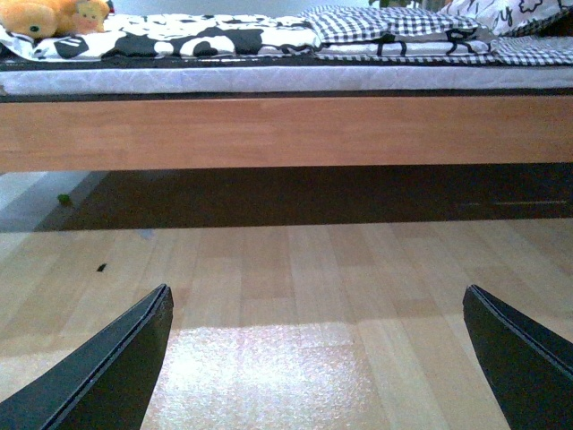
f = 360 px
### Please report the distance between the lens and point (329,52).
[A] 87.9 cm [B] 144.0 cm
A

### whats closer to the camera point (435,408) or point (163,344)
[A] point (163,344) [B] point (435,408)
A

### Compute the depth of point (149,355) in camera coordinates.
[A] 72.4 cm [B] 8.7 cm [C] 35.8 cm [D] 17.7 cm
B

